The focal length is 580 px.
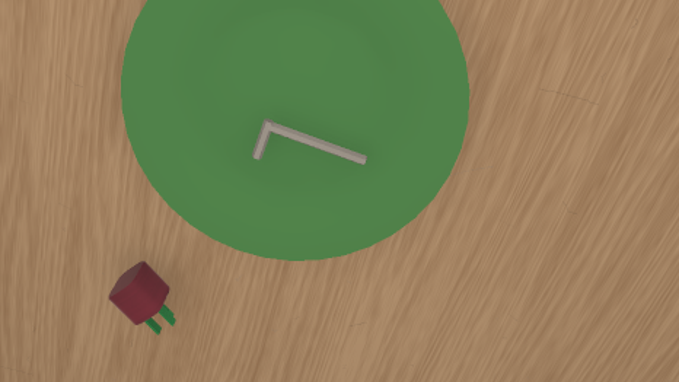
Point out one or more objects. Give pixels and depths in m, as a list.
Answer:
- plug [142, 296]: 0.353 m
- plate [300, 69]: 0.314 m
- hex key [303, 139]: 0.327 m

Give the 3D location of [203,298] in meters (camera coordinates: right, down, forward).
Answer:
(-0.092, 0.072, 0.388)

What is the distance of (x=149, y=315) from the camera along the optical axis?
35.7 cm

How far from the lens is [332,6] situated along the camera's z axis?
0.975 feet

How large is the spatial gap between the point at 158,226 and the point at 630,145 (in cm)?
28.4

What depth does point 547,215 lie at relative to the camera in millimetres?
358

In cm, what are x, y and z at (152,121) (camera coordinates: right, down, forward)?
(-10.5, -3.9, 31.7)

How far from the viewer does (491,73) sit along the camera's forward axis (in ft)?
1.048

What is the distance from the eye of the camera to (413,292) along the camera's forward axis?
0.384m

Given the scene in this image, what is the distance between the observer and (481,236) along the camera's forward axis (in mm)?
365

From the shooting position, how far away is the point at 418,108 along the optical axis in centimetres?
31.7

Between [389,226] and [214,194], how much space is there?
0.105 metres

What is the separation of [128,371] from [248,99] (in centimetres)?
23.1

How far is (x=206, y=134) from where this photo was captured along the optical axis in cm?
33.1
